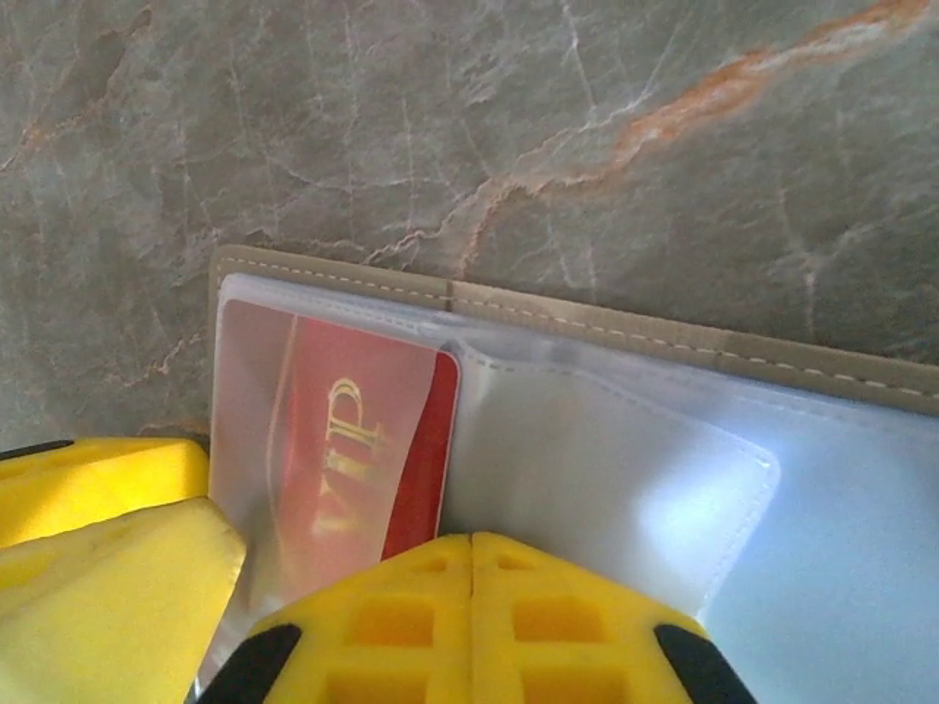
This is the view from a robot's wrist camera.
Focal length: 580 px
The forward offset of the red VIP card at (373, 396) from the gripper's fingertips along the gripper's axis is 1.1 cm.
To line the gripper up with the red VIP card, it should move 1.7 cm to the left and 2.5 cm up.
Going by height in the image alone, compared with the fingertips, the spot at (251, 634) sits lower.
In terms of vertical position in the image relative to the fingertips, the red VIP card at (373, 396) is further up.
